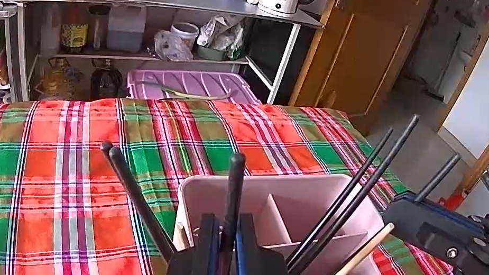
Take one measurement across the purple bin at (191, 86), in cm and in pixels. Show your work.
Actual size: about 54.2 cm
Opposite edges: (127, 82), (250, 89)
Size in pixels = sqrt((250 - 127)^2 + (89 - 82)^2) = 123 px
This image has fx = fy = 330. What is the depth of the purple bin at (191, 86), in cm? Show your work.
Depth = focal length * actual size / size in pixels = 330 * 54.2 / 123 = 145.4 cm
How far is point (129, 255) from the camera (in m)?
0.294
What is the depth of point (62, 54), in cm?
120.3
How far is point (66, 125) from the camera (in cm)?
41.3
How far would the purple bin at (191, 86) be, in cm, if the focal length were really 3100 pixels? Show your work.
Depth = focal length * actual size / size in pixels = 3100 * 54.2 / 123 = 1366.0 cm
